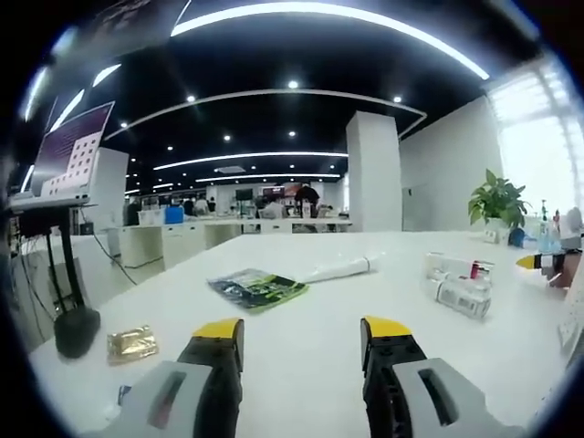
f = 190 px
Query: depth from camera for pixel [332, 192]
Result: 4.93m
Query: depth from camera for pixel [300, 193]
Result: 3.61m
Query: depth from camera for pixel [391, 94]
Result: 1.97m
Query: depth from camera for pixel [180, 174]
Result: 4.66m
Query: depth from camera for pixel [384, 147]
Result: 2.59m
